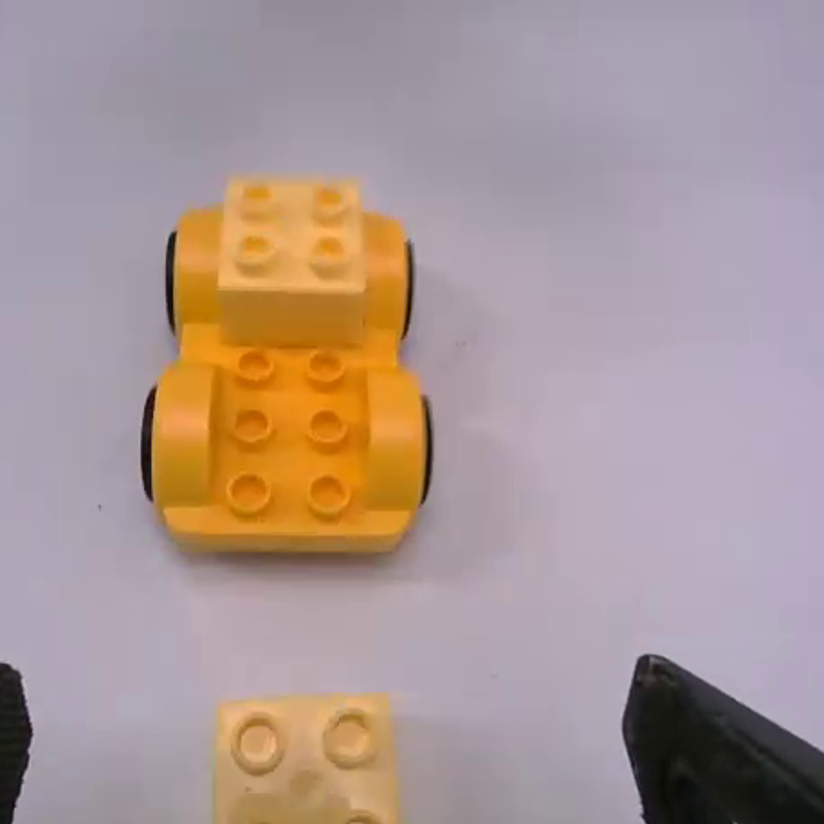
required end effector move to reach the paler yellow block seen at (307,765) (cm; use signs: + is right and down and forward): (+0, +3, +2)
